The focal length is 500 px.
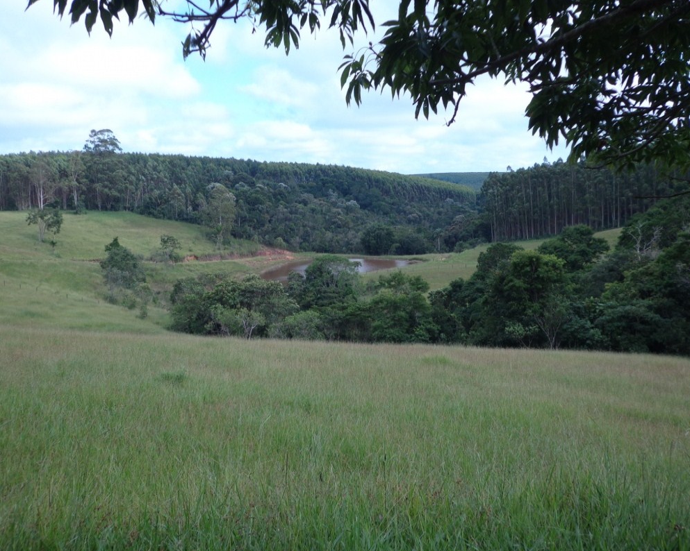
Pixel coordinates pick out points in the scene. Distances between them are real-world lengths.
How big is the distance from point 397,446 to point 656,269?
22616 millimetres

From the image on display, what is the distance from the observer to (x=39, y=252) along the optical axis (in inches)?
2056

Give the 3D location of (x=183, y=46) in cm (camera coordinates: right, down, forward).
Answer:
(-92, -131, 280)

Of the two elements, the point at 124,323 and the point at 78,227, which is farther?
the point at 78,227

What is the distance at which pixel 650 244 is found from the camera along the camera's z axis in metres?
29.5

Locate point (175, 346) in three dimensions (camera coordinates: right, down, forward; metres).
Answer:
(-4.21, 1.76, 12.40)

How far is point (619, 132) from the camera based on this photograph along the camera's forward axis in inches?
146

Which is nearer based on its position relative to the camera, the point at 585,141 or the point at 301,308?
the point at 585,141

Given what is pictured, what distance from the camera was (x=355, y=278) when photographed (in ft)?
124

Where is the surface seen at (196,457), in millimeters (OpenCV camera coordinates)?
(-1115, 1363, 3769)

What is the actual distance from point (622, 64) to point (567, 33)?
959mm

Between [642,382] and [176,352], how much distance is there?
31.7ft

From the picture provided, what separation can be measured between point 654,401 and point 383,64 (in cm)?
780

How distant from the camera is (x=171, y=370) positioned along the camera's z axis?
813cm

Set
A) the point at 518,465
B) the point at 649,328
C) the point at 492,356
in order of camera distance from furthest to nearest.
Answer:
the point at 649,328, the point at 492,356, the point at 518,465

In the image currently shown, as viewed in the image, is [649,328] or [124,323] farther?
[124,323]

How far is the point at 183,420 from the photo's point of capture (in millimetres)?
5096

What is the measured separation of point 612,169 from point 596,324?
67.5 ft

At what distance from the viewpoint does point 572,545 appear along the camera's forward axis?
2.03 meters

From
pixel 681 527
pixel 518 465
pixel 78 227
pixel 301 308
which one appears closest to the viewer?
pixel 681 527

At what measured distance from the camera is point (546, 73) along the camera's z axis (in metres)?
3.36

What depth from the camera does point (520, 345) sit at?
24.2 metres

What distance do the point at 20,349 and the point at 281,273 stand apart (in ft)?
158
